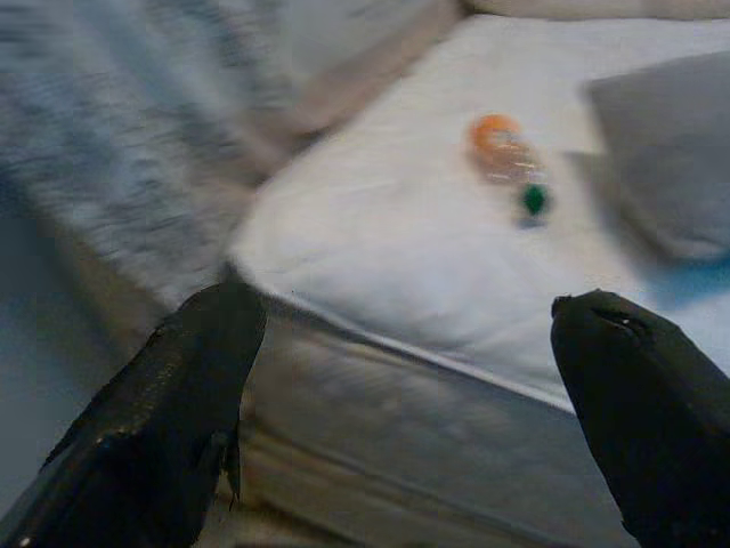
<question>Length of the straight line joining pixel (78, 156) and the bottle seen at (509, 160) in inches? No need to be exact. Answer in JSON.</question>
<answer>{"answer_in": 17}</answer>
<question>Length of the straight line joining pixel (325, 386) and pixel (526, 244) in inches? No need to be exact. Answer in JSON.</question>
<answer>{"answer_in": 9}</answer>
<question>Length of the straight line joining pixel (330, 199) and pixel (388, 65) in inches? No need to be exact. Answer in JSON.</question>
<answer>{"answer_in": 21}</answer>
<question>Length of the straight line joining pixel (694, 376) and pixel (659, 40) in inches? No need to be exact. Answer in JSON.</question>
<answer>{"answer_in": 42}</answer>
